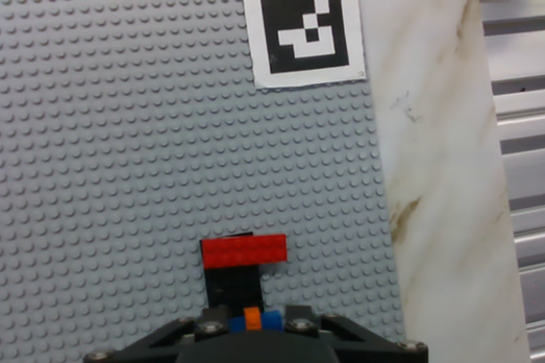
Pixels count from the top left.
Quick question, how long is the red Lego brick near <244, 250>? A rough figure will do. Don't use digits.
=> Five centimetres.
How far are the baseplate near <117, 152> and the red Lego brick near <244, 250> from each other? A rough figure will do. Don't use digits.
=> Nine centimetres.
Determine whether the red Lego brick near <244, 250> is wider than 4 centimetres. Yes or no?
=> No.
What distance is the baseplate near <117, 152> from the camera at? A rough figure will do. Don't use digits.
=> Twenty-seven centimetres.
